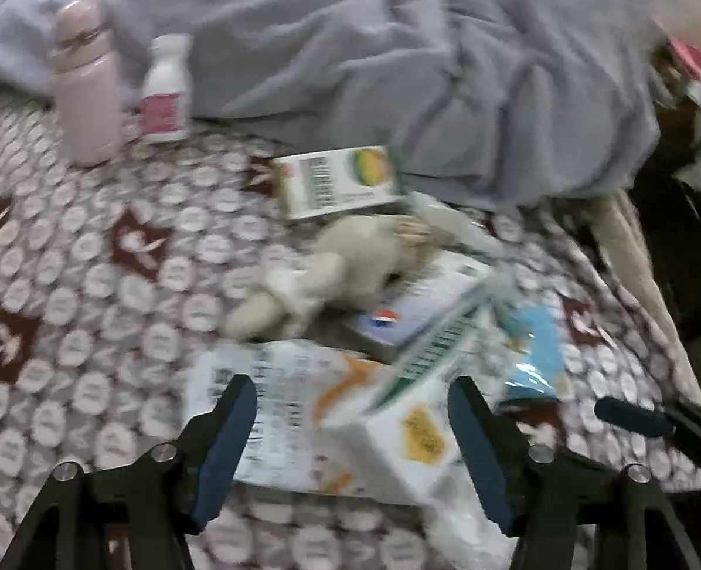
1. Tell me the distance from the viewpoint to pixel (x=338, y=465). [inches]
Around 6.8 inches
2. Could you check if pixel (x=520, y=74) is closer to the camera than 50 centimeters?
Yep
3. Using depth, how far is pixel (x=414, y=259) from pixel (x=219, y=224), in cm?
Around 15.3 centimeters
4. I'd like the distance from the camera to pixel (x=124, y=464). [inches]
Around 5.9 inches
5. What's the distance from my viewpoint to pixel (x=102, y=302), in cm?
Around 20.2 centimeters
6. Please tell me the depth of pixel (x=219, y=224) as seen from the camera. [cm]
Around 27.1 centimeters
